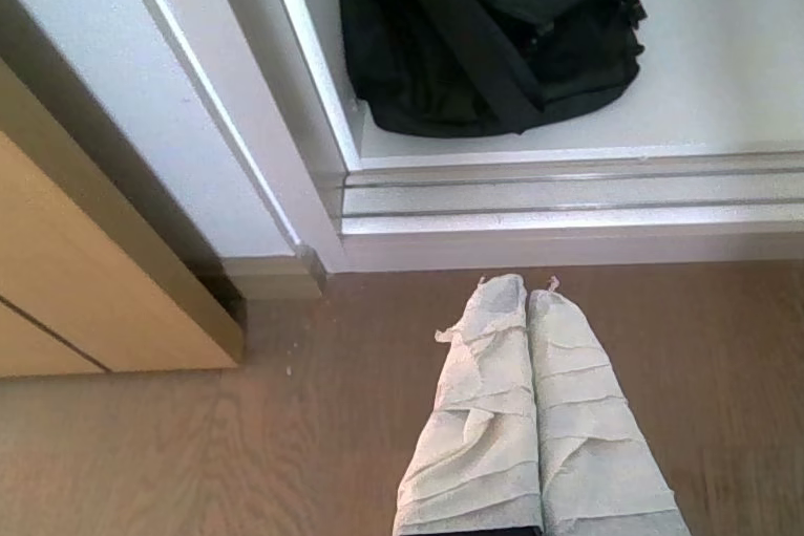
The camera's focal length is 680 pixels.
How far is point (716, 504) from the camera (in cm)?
68.9
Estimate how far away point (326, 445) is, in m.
0.748
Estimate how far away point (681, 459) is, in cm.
71.1
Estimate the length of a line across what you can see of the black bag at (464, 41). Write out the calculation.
Physical span ≈ 34.0 cm
Endpoints: (344, 41), (637, 41)
Span in pixels = 637 - 344 = 293 px
